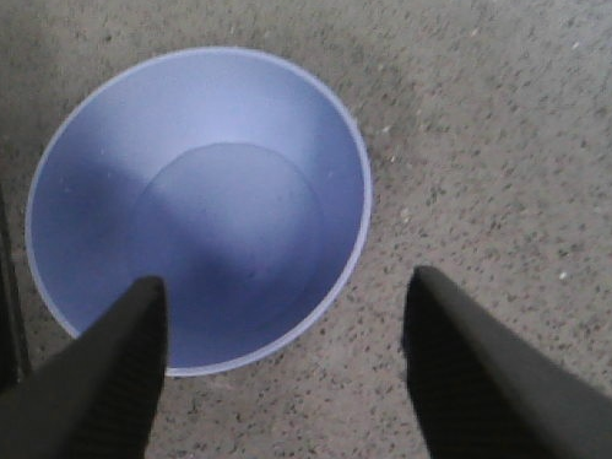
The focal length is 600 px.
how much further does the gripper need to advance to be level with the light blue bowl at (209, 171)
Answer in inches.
8.0 inches
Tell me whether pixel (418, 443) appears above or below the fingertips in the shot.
below
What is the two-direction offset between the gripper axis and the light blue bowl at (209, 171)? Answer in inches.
left 1.6 inches / down 2.1 inches
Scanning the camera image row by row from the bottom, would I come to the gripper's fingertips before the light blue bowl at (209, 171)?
yes
